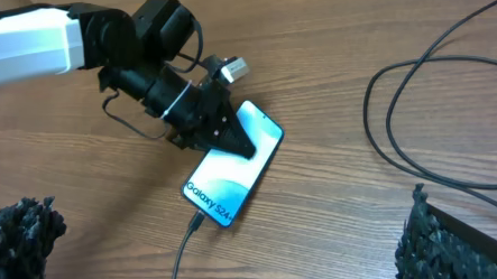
For the fingers to line up with the phone, the hand should shift 0.008 meters to the left.
For the fingertips to be even with the phone, the arm must advance 0.296 meters.
